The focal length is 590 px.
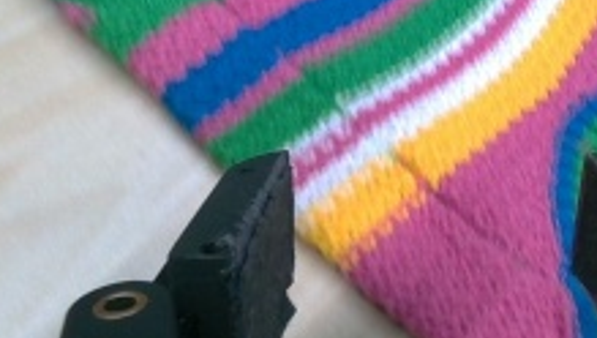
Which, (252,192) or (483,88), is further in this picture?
(483,88)

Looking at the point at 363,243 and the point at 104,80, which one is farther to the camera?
the point at 104,80

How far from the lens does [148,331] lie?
6.5 centimetres

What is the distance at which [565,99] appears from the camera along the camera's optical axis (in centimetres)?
16.6

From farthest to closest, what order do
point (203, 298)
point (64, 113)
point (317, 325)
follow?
point (64, 113) > point (317, 325) > point (203, 298)

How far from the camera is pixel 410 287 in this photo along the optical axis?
0.134 meters

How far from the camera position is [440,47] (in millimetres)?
172

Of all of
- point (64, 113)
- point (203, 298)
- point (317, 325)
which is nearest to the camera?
point (203, 298)

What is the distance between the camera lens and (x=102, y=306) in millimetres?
70

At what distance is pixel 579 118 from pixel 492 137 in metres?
0.031

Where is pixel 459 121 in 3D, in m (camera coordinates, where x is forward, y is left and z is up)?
(0.158, -0.044, 0.013)

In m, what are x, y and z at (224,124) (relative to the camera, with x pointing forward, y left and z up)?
(0.154, 0.018, 0.011)

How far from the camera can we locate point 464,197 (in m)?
0.145

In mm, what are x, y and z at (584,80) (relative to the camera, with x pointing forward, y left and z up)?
(171, -88, 27)

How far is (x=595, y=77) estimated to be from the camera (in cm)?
17.1

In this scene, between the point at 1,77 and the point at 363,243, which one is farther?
the point at 1,77

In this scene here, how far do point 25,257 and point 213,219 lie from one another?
0.076 metres

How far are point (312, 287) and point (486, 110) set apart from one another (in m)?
0.070

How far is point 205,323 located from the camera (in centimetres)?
7.3

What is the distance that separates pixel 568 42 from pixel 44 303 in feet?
0.527

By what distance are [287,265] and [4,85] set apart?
0.101 metres

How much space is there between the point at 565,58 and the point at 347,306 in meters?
0.104

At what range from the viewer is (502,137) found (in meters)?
0.156
